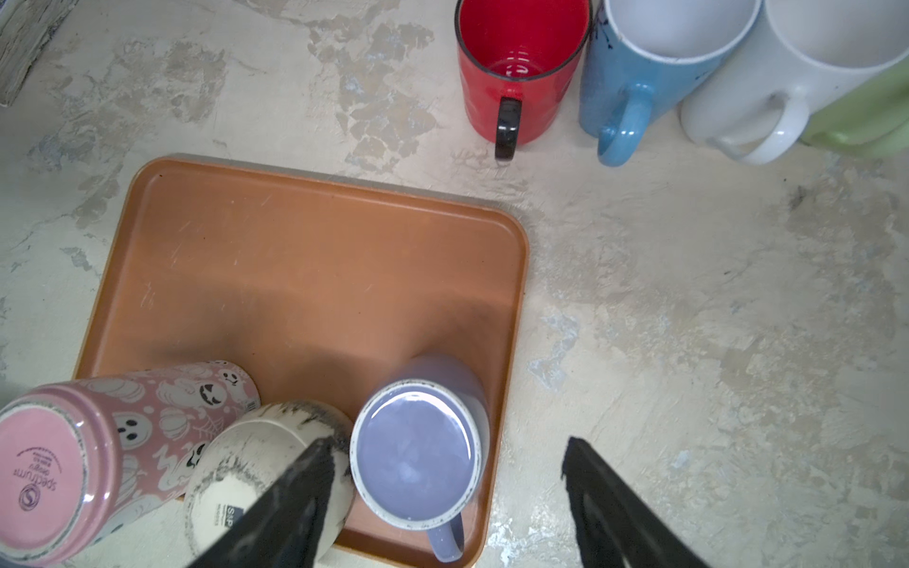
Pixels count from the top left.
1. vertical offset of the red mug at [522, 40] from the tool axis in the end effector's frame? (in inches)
Up by 5.3 inches.
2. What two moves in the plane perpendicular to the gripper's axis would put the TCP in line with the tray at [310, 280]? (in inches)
Left by 4.7 inches, down by 1.6 inches.
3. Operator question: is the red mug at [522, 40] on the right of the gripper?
Yes.
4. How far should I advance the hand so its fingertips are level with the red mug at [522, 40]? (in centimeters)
25.7 centimeters.
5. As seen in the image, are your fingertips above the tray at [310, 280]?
No.
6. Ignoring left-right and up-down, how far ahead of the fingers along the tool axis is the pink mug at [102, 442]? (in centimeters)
5.0 centimeters.
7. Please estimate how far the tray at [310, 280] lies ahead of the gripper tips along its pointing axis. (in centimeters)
19.3 centimeters.
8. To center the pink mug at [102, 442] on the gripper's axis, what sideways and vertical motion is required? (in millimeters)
Left by 175 millimeters, down by 55 millimeters.
